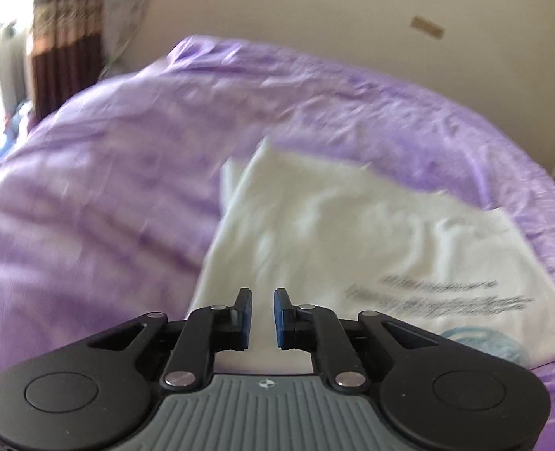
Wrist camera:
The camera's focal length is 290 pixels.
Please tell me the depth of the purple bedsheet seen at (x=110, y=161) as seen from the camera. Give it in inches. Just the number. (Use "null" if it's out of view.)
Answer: 9.9
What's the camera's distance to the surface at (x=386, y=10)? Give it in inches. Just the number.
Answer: 54.4
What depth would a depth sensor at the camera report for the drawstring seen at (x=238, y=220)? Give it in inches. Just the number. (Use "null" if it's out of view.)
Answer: null
